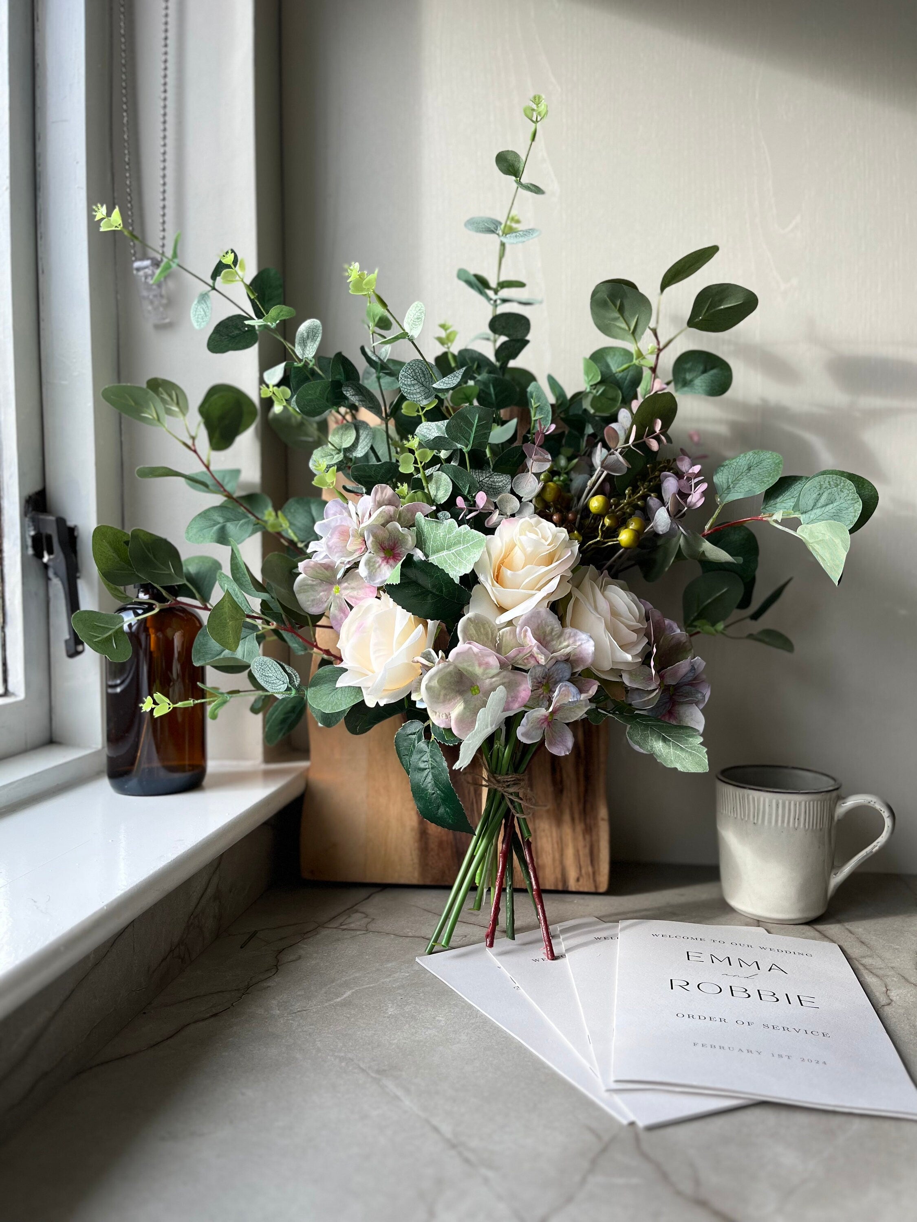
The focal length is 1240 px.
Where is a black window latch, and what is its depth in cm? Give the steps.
Pixel: (56, 557)
Edges: (38, 491), (82, 651)
Size in the image = √((82 − 38)² + (651 − 491)²) = 166 px
Actual size ≈ 11.8 cm
Distance from the camera = focal length × actual size ÷ size in the image = 1240 × 11.8 ÷ 166 = 88.1 cm
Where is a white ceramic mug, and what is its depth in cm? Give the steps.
Pixel: (785, 840)
Edges: (773, 920), (795, 768)
Size in the image = √((795 − 773)² + (920 − 768)²) = 154 px
Actual size ≈ 10.1 cm
Distance from the camera = focal length × actual size ÷ size in the image = 1240 × 10.1 ÷ 154 = 81.3 cm
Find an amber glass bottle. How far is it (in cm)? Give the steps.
Pixel: (144, 676)
Edges: (154, 793), (157, 590)
Size in the image = √((157 − 154)² + (793 − 590)²) = 203 px
Actual size ≈ 13.9 cm
Distance from the camera = focal length × actual size ÷ size in the image = 1240 × 13.9 ÷ 203 = 84.9 cm
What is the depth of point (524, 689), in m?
0.66
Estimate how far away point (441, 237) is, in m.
0.94
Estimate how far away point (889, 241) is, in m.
0.89
